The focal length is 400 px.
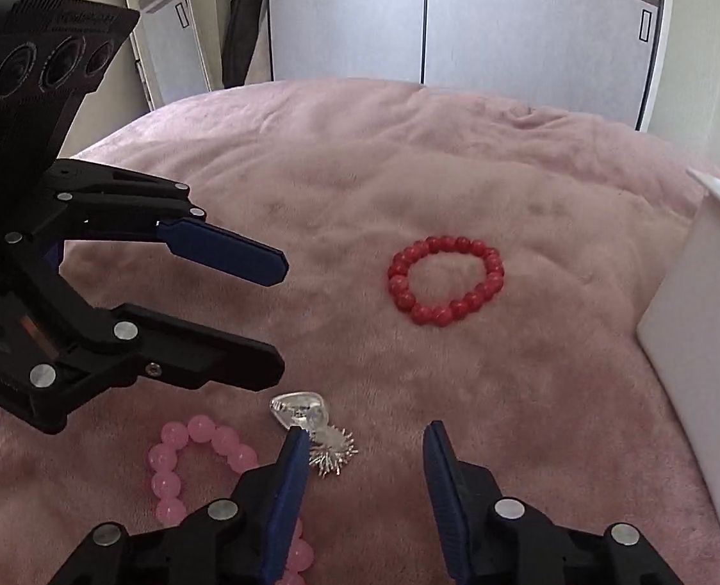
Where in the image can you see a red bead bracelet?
(446, 280)

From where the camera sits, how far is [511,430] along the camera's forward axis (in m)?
0.142

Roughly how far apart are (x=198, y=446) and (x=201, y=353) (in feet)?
0.198

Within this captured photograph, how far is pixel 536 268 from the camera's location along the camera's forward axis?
0.694ft

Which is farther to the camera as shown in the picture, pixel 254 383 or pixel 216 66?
pixel 216 66

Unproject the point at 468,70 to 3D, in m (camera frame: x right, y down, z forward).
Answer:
(0.415, -0.884, 1.328)

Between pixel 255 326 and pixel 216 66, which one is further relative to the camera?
pixel 216 66

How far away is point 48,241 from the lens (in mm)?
112

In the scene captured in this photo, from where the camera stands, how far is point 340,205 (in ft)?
0.838

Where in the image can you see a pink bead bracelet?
[205, 471]

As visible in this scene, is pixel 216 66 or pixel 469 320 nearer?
pixel 469 320

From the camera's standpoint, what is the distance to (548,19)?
1090 mm

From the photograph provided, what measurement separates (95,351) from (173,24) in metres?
1.985

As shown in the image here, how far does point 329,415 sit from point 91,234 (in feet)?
0.421

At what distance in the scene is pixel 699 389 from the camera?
12.6 cm

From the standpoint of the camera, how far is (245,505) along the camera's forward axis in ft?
0.257

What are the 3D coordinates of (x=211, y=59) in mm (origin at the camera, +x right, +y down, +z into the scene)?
(-661, -1065, 1456)

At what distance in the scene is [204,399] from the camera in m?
0.160

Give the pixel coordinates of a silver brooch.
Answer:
(312, 430)

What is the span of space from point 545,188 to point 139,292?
0.960 ft
